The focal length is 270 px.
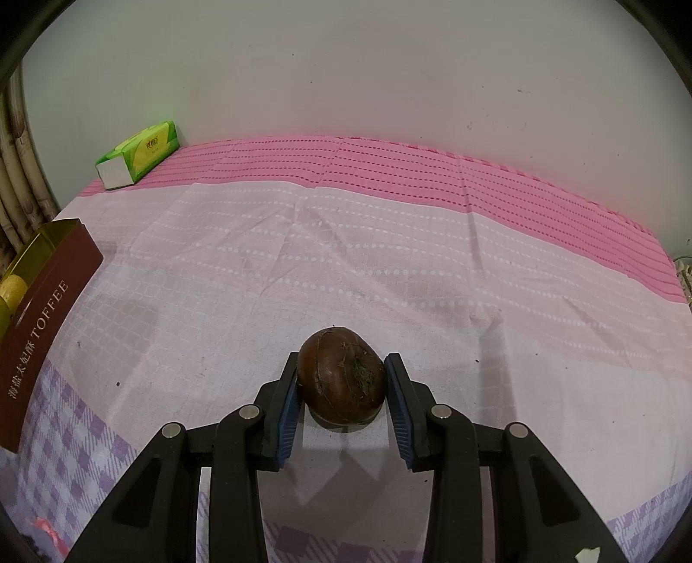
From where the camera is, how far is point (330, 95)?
279 millimetres

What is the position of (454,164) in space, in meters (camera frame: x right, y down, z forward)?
(0.134, -0.157, 0.276)

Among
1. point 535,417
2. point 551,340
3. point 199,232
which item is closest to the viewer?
point 535,417

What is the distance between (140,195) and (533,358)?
435 mm

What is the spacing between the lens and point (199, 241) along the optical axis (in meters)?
0.187

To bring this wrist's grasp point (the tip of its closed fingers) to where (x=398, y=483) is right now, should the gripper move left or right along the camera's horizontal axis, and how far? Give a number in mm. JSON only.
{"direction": "right", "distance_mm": 22}

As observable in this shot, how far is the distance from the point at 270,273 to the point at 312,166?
0.159 metres

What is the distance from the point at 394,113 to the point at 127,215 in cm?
35.5

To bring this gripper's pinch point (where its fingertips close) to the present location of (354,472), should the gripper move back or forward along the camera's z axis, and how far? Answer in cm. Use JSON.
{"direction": "back", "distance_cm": 3.5}

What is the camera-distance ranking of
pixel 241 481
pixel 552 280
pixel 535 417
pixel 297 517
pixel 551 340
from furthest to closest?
pixel 552 280
pixel 551 340
pixel 535 417
pixel 297 517
pixel 241 481

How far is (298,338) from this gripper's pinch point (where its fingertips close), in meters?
0.029

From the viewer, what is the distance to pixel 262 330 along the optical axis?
13.9 cm

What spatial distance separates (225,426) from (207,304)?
0.332ft

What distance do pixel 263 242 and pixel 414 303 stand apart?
112 millimetres

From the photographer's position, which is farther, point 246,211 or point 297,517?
point 246,211

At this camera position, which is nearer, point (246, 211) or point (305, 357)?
point (305, 357)

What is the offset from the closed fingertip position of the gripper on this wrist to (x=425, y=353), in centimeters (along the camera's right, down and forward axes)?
(4.0, -0.6, 0.0)

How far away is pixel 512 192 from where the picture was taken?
246 mm

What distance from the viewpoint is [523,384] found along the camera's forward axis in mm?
114

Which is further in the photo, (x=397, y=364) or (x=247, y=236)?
(x=247, y=236)

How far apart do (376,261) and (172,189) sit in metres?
0.265

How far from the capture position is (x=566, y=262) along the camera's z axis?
0.583ft

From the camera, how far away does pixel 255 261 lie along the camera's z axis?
17.1 cm

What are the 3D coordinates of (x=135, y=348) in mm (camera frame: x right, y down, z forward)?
(-130, 34, 126)

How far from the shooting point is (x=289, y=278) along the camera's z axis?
0.531 ft

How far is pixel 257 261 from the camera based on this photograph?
171 millimetres

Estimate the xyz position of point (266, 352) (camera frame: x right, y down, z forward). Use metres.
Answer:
(-0.040, 0.030, 0.130)
